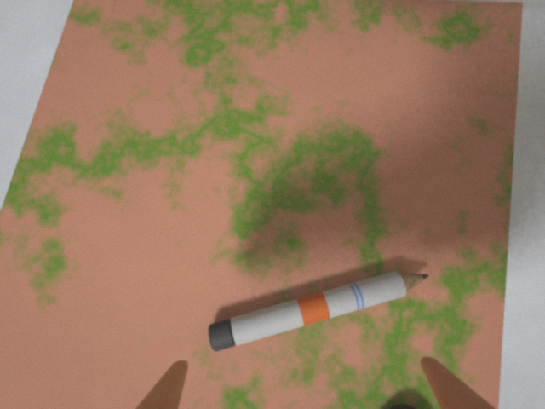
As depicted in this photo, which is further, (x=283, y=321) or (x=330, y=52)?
(x=330, y=52)

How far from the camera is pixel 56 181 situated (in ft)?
0.463

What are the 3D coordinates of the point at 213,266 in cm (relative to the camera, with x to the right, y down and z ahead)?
(-2.6, 2.7, 13.8)

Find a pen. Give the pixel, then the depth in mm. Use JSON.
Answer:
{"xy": [311, 309], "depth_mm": 127}

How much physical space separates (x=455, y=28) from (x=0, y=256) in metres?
0.240

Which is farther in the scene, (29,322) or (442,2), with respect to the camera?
(442,2)

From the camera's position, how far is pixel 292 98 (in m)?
0.154

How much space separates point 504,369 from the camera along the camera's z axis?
13.8cm

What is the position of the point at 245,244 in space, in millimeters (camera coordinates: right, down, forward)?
(-12, 18, 141)

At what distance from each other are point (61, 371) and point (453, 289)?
0.555ft

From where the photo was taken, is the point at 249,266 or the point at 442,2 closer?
the point at 249,266

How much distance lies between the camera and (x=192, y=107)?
15.0 centimetres

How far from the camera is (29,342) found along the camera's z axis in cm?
13.0

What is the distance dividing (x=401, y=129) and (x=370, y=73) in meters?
0.032

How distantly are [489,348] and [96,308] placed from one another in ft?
0.556

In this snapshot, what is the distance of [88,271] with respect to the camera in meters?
0.135

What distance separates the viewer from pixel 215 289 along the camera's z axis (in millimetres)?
137

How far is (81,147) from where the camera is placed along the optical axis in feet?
0.473
